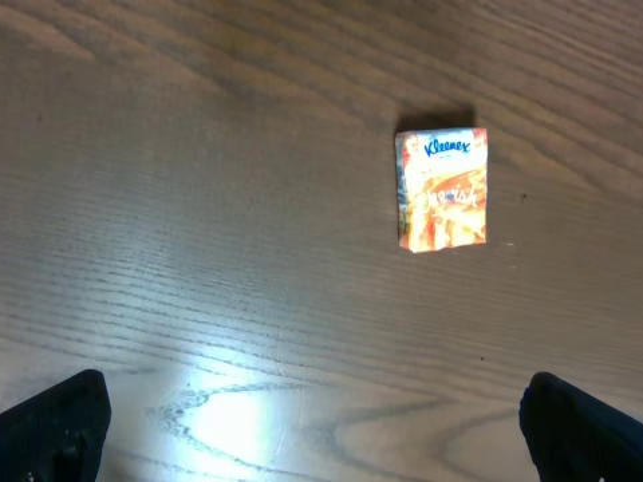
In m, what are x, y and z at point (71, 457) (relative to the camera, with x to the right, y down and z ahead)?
(-0.049, 0.042, 0.083)

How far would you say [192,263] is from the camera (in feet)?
0.895

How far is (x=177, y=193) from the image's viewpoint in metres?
0.262

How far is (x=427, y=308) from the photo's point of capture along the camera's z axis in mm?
318

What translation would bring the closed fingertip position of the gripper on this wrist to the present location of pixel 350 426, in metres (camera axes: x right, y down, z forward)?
(0.025, 0.106, 0.231)

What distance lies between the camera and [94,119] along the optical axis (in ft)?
0.796

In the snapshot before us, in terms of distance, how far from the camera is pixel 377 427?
0.332 meters

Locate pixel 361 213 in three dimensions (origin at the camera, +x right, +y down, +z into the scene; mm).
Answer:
(26, -18, 290)

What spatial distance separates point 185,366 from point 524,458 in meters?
0.296

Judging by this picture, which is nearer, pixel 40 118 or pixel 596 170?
pixel 40 118

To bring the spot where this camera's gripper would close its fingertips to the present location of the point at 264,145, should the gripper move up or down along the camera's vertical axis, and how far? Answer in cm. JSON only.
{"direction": "up", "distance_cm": 9.3}

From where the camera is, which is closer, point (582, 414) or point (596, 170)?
point (582, 414)

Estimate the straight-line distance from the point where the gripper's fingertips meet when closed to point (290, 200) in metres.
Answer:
0.193

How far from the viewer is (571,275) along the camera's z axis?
0.339 metres

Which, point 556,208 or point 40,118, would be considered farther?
point 556,208

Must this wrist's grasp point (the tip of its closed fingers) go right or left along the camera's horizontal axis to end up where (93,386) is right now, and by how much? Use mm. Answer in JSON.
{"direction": "left", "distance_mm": 46}

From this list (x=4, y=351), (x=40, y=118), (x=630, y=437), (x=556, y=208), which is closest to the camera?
(x=630, y=437)

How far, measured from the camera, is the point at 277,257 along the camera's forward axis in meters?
0.285

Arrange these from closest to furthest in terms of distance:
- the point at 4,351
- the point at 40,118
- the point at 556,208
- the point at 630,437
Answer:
the point at 630,437 → the point at 40,118 → the point at 4,351 → the point at 556,208

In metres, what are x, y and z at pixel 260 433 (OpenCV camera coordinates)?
(-0.044, 0.138, 0.311)

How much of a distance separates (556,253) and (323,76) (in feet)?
0.717

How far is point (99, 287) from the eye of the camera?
0.263 meters

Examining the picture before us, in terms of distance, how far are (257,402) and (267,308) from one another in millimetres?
70

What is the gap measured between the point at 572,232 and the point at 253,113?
0.251m

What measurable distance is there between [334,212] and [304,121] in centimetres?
6.1

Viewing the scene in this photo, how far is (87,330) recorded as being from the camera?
0.878 ft

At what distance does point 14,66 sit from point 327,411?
0.292 meters
